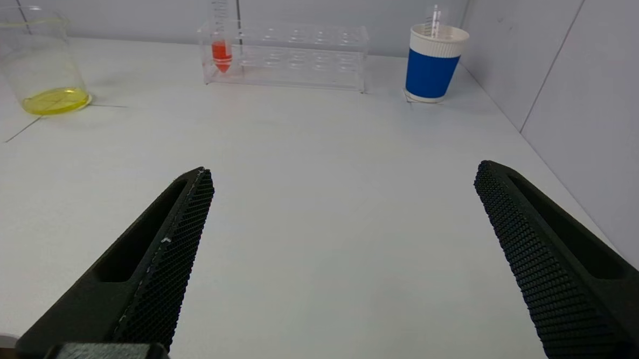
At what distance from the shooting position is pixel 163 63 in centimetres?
57.4

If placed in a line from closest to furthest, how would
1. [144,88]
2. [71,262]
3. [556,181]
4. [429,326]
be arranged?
[429,326] < [71,262] < [556,181] < [144,88]

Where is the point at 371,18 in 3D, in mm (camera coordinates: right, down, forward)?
(94, -291, 641)

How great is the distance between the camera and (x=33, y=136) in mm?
381

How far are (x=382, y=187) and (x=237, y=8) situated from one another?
477 millimetres

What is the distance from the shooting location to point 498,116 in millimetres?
488

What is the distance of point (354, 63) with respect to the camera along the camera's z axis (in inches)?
22.16

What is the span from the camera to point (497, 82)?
20.42 inches

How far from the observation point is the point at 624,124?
0.992 ft

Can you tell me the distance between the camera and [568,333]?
7.7 centimetres

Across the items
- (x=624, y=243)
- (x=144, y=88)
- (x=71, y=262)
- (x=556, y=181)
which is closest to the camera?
(x=71, y=262)

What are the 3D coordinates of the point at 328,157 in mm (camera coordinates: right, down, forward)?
(9, -24, 380)

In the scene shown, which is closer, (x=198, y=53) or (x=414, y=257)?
(x=414, y=257)

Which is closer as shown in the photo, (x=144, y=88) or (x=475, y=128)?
(x=475, y=128)

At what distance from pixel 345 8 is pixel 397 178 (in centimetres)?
41.1

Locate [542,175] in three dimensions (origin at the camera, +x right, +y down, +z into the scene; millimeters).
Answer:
(242, -4, 379)

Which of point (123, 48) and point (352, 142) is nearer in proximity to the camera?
point (352, 142)

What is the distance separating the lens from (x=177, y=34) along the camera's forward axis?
0.66 metres

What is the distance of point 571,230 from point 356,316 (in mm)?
167

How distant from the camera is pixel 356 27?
65.0 centimetres

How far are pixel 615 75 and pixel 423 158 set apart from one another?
0.18 m

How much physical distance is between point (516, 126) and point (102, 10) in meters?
0.72

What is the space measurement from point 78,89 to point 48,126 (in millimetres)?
64
